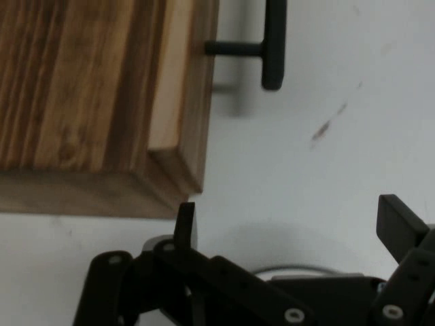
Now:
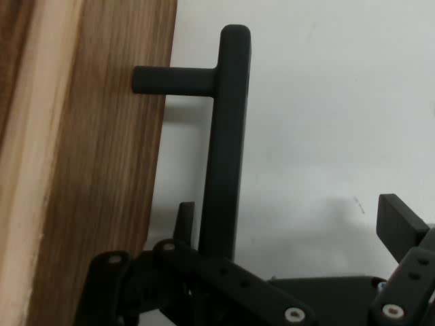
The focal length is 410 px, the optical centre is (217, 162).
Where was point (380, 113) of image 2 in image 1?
out of view
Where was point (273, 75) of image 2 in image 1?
out of view
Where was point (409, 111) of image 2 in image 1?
out of view
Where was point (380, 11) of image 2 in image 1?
out of view
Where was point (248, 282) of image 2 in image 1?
on the gripper
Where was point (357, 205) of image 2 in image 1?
[355, 12]
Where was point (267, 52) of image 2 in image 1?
out of view
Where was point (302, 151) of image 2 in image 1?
out of view
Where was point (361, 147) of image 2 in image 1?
out of view
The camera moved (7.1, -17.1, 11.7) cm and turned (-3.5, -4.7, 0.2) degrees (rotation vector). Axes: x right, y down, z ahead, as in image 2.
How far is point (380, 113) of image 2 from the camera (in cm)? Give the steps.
Match in image 1: out of view, so can't triangulate
Depth ≈ 22.7 cm
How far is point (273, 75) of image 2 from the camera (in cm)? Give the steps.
Match in image 1: out of view, so can't triangulate
Depth ≈ 24.4 cm
